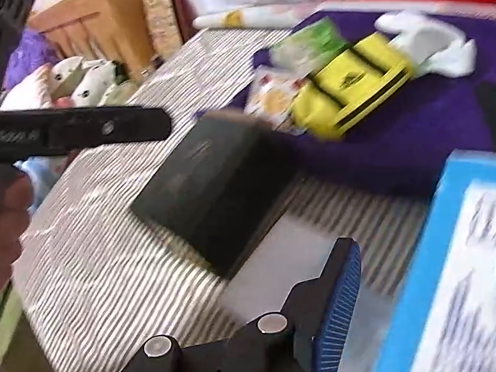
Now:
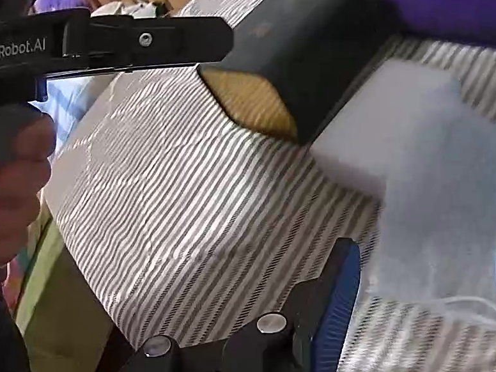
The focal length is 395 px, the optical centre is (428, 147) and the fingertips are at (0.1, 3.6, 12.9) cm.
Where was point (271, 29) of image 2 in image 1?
[183, 183]
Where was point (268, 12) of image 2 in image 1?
[182, 162]
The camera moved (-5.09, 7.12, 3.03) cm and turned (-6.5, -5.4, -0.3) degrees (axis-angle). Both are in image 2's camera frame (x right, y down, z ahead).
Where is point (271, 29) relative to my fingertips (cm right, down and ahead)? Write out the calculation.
Match in image 1: (183, 183)
Lens distortion: too large to triangulate
Depth ≈ 22.8 cm
Right of the camera ≈ -10.0 cm
Down from the camera ≈ -7.5 cm
From the fingertips = (right, down, depth) - fingertips = (-10.0, -7.5, 22.8) - (0.1, 3.6, 12.9) = (-10.1, -11.1, 9.9) cm
If I closed now, would that point be between the fingertips? no
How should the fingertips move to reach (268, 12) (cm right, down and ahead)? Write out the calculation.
Match in image 1: (182, 162)
Lens distortion: too large to triangulate
Depth ≈ 24.6 cm
Right of the camera ≈ -11.1 cm
Down from the camera ≈ -9.3 cm
From the fingertips = (right, down, depth) - fingertips = (-11.1, -9.3, 24.6) - (0.1, 3.6, 12.9) = (-11.2, -12.9, 11.7) cm
If I closed now, would that point be between the fingertips? no
